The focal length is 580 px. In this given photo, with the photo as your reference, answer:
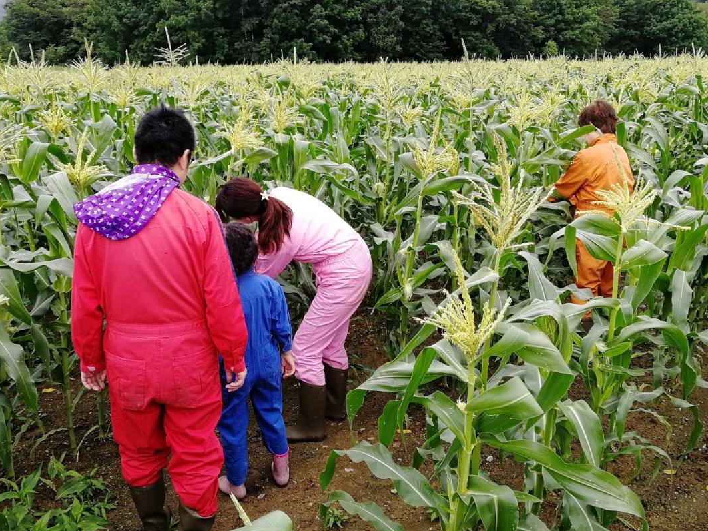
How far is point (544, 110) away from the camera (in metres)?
5.07

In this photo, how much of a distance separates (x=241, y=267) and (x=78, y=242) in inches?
33.1

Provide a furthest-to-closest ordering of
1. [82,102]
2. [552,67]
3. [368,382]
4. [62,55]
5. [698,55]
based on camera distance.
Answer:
[62,55] > [552,67] > [698,55] > [82,102] > [368,382]

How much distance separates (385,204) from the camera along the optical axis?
4.65 m

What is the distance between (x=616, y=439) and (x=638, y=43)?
65.7 m

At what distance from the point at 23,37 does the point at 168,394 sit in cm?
4940

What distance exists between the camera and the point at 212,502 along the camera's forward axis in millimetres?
2768

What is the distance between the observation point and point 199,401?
2.55 m

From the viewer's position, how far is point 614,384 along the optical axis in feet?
9.00

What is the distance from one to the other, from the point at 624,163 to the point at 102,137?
13.3ft

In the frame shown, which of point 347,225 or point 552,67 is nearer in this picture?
point 347,225

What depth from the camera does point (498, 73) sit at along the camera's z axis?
12.7 meters

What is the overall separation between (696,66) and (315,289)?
10.1 m

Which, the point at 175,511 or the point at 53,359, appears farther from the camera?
the point at 53,359

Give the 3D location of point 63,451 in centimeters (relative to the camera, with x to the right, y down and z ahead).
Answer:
(-180, 116, 355)

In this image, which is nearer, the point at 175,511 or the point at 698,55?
the point at 175,511

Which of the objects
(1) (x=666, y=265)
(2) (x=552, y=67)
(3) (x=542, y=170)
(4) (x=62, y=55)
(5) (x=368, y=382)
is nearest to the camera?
(5) (x=368, y=382)

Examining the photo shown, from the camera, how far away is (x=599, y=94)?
892 cm

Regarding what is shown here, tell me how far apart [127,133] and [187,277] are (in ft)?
11.6

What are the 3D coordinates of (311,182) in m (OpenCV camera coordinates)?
(-0.34, -0.67, 4.60)

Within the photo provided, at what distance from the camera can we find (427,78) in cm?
1369

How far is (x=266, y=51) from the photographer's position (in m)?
36.1

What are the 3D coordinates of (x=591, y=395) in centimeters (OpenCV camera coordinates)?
(111, 61, 273)
